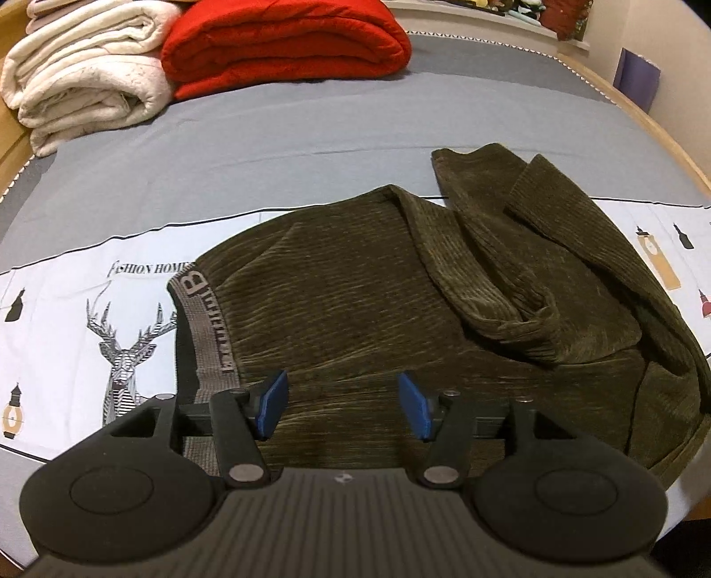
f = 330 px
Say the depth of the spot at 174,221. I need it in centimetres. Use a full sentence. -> In camera coordinates, the spot at 174,221 has a depth of 41.5 cm.
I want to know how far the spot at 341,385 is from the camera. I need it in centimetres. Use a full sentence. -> The spot at 341,385 lies at roughly 27.1 cm from the camera.
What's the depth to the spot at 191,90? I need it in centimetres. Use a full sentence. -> The estimated depth of the spot at 191,90 from the camera is 62.8 cm.
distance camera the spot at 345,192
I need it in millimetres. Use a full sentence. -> The estimated depth of the spot at 345,192 from the camera is 431 mm.
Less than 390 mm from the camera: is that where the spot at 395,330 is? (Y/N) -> Y.
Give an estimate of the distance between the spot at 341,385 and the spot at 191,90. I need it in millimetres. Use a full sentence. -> distance from the spot at 341,385 to the spot at 191,90 is roughly 774 mm
